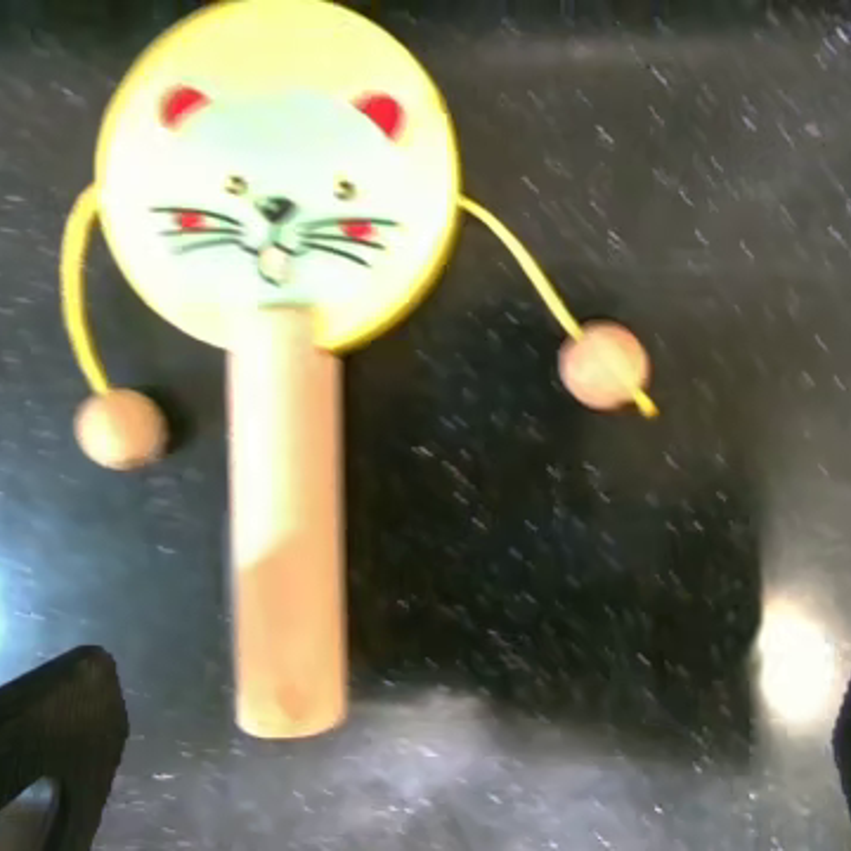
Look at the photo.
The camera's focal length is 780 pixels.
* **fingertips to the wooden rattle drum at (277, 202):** 69 mm
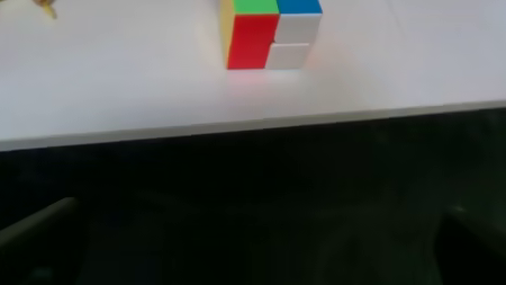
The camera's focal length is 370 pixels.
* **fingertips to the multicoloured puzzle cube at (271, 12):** 125 mm
